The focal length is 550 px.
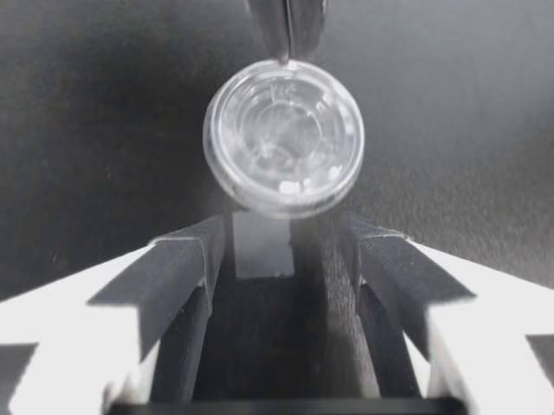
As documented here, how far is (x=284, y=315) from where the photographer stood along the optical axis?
165 mm

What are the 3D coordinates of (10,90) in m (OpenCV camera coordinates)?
(-0.087, -0.035, 0.169)

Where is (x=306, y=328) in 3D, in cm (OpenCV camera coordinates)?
(0.4, 3.7, 16.6)

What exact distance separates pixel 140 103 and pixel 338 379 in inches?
4.14

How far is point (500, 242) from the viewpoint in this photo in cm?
18.6

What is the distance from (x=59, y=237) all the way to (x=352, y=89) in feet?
0.348

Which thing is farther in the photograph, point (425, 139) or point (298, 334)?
point (425, 139)

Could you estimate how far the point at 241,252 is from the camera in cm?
16.8

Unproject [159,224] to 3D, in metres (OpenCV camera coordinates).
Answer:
(-0.040, 0.006, 0.166)

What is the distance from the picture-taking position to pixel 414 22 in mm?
205

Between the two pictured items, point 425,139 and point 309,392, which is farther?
point 425,139

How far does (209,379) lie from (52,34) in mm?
119

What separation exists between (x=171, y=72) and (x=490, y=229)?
119 millimetres

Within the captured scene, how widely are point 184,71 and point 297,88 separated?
0.038 meters

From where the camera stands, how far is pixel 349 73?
0.193m

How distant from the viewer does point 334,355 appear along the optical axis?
16.5 cm

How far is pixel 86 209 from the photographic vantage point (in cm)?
16.3

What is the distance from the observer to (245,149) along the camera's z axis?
6.89 inches

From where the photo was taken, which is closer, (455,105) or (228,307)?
(228,307)

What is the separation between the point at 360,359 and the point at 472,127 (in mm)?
92

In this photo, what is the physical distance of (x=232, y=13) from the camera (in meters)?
0.191
